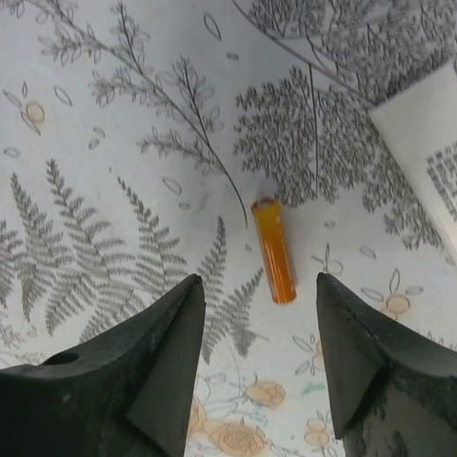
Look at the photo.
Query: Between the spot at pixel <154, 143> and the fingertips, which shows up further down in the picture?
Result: The fingertips are further down in the picture.
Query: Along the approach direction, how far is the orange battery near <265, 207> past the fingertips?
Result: Only counting the approach direction, the orange battery near <265, 207> is forward of the fingertip plane by 26 millimeters.
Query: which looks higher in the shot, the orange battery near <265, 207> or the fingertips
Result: In the shot, the orange battery near <265, 207> appears higher than the fingertips.
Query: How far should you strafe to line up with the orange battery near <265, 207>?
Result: The left/right displacement of the orange battery near <265, 207> relative to the tool tip is 2 millimeters right.
